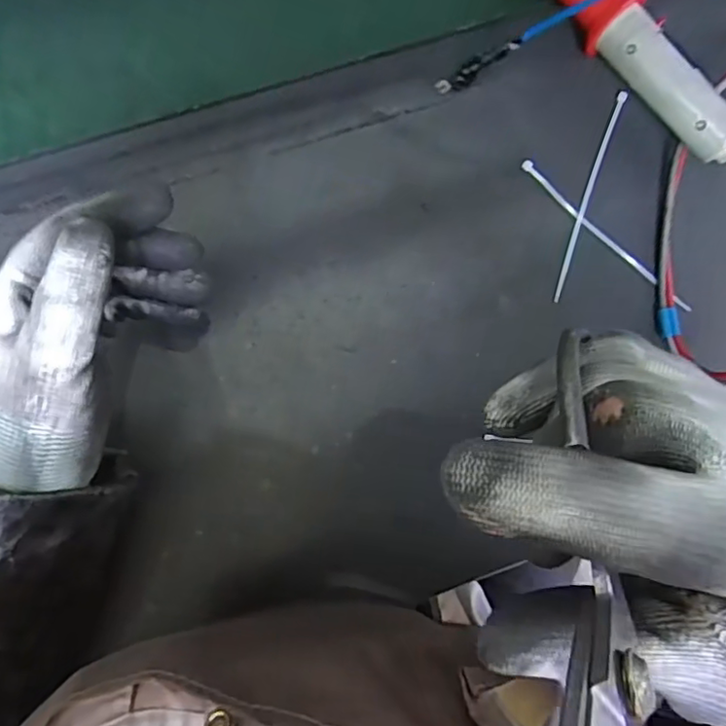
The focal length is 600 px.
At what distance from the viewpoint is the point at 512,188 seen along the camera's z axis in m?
0.401

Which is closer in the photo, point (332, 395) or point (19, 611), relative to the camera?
point (19, 611)

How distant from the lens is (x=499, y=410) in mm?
194

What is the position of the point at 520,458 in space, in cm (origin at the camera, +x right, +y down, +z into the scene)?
(3.0, 1.9, 11.7)

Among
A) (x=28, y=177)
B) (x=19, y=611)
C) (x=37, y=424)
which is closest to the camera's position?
(x=37, y=424)

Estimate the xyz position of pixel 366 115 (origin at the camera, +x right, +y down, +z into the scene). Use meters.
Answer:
(0.002, -0.162, 0.393)

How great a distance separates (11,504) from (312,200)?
241 millimetres

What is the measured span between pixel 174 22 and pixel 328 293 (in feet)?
0.662

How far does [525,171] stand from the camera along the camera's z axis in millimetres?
399

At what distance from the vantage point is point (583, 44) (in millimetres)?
396

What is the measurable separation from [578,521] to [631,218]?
1.137ft

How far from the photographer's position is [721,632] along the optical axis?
0.148m

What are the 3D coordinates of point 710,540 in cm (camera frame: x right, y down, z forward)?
(6.9, 3.5, 12.0)

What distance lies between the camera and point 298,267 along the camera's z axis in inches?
15.19

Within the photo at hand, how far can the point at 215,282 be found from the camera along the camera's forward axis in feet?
1.253

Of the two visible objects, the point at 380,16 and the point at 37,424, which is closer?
the point at 37,424

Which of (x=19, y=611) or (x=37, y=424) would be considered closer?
(x=37, y=424)

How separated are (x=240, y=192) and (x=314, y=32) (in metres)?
0.117

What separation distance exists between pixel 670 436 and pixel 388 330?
25.5cm

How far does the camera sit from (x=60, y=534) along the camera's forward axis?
0.906ft

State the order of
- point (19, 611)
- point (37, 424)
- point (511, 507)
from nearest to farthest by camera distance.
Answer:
point (511, 507), point (37, 424), point (19, 611)

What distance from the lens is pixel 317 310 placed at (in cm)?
38.5

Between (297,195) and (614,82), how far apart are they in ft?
0.751
